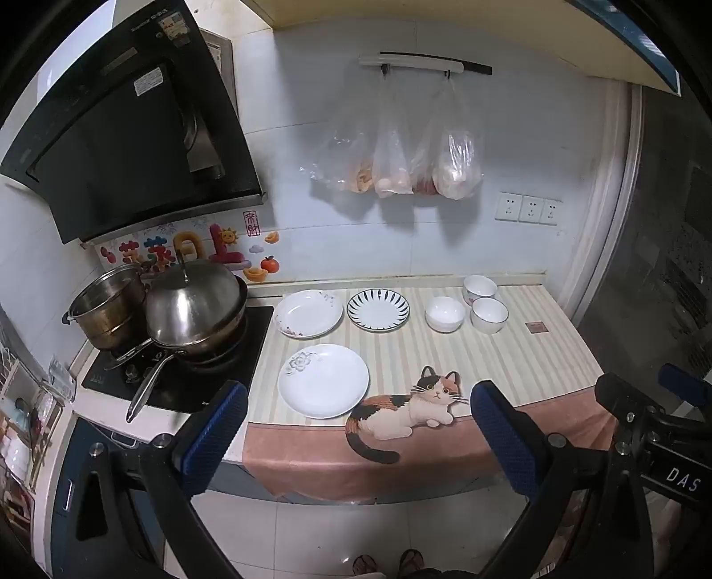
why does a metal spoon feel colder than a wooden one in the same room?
metal conducts heat away from your hand faster than wood does.
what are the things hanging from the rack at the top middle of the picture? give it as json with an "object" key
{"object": "plastic bags"}
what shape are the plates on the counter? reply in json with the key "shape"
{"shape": "round"}
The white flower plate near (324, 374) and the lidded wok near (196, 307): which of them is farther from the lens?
white flower plate
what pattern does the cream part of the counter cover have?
thin stripes
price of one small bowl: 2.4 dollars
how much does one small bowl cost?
2.4 dollars
